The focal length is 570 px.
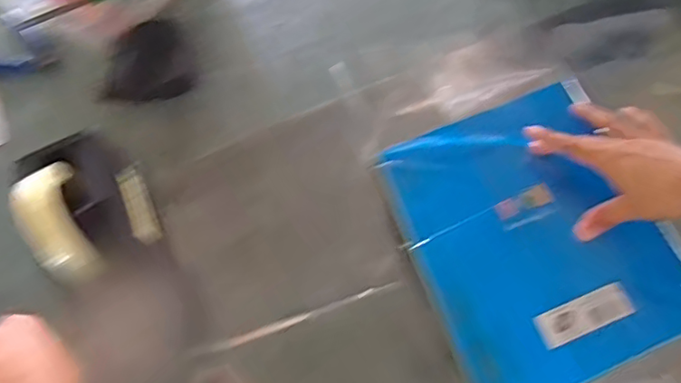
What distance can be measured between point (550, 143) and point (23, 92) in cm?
59.6

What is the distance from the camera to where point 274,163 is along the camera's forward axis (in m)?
0.632

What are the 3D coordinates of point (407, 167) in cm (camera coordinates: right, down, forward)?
(6.2, -2.2, 51.3)

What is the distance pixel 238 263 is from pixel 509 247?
0.285m

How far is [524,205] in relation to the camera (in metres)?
0.484

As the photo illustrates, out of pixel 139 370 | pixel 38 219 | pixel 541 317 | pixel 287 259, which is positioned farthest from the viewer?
pixel 287 259

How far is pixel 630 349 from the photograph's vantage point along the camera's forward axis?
0.426 metres

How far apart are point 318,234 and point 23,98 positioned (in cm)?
37.9

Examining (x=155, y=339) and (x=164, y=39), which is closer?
(x=155, y=339)

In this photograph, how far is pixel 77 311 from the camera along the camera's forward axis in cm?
54.4

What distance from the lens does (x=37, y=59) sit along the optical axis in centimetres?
71.9

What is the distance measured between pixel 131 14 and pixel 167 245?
0.295 m

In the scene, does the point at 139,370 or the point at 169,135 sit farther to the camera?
the point at 169,135

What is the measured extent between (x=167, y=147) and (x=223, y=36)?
17.3cm

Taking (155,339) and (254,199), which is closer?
(155,339)

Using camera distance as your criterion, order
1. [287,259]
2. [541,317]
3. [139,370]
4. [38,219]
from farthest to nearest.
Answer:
[287,259] > [139,370] > [38,219] > [541,317]

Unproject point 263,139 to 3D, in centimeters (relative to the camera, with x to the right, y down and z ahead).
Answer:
(-8.1, -5.8, 63.6)

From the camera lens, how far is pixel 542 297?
45.2cm

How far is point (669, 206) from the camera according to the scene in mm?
402

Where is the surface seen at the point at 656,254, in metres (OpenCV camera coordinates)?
(0.256, 0.052, 0.433)

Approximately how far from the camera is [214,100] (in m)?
0.655

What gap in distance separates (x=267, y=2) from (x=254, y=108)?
0.655ft

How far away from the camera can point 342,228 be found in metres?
0.618
